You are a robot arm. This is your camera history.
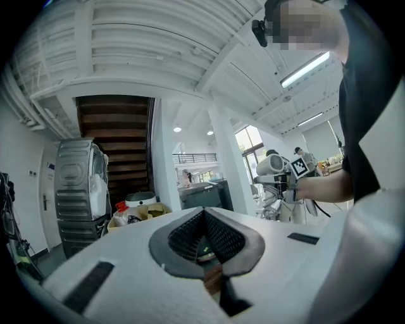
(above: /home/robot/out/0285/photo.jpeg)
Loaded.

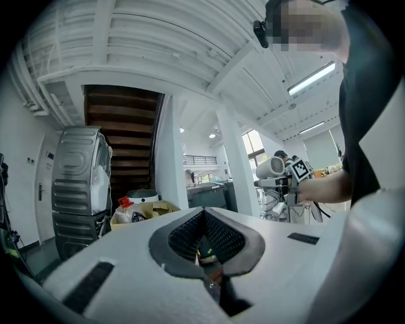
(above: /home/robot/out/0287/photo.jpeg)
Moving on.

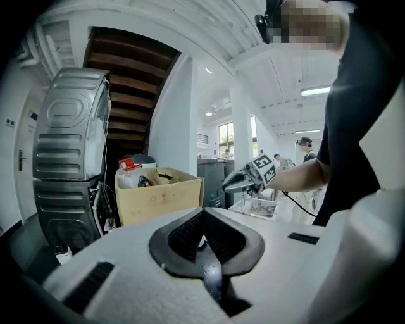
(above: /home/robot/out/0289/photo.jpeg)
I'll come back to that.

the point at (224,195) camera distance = 1.39 m
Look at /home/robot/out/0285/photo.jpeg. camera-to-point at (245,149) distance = 5.64 m
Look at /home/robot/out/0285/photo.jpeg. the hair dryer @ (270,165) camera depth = 0.30 m
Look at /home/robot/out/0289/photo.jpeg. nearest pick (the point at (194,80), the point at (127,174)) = the point at (127,174)
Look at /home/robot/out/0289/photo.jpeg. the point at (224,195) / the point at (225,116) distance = 5.17 m
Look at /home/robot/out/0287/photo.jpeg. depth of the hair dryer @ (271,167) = 0.30 m
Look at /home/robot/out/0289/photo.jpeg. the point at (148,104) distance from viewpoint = 1.41 m
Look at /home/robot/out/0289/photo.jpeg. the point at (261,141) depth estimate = 5.63 m
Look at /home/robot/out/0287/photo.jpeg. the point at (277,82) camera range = 1.33 m
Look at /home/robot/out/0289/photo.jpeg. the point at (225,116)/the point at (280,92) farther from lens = the point at (225,116)
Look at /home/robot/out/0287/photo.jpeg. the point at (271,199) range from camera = 0.27 m
